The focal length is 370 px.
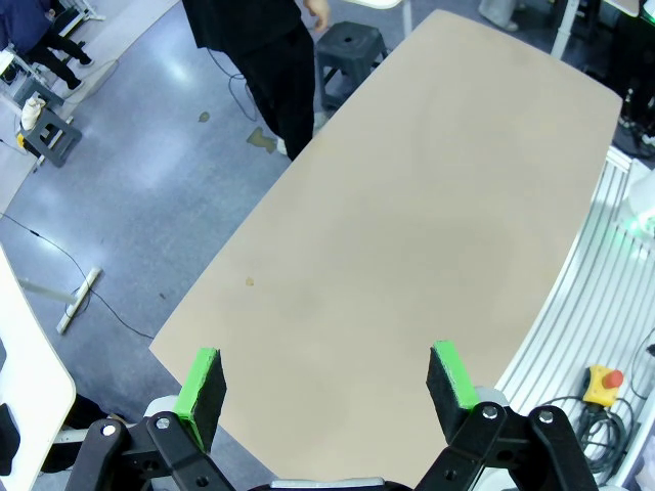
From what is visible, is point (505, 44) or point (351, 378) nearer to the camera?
point (351, 378)

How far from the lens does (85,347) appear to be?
179.9 cm

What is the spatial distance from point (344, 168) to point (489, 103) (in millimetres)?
384

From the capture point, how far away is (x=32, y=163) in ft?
8.367

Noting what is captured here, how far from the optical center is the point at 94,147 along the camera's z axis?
2.338 m

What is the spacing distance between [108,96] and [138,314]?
1963mm

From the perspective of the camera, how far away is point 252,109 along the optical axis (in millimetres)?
2074

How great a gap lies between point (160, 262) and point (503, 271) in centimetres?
172.7

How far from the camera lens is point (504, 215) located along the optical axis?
67.5 cm

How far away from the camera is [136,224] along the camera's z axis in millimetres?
1985

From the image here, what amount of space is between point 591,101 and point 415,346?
2.478ft

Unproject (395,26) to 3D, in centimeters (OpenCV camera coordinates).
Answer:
(45.8, -149.5, 210.5)

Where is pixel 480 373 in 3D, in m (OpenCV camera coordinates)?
(0.273, 0.214, 0.593)

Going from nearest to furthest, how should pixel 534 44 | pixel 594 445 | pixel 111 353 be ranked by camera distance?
pixel 594 445 < pixel 111 353 < pixel 534 44

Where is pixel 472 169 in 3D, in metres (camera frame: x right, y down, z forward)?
(0.304, -0.173, 0.719)

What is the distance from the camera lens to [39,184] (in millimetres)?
2403

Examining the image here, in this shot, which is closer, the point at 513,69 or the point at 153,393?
the point at 513,69

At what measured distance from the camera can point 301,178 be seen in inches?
31.08

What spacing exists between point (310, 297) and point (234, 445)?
117.2 centimetres

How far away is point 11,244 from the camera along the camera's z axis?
226.0 centimetres

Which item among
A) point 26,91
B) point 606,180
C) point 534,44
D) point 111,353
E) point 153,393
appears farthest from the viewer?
point 26,91

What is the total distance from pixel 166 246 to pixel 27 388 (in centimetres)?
119.6
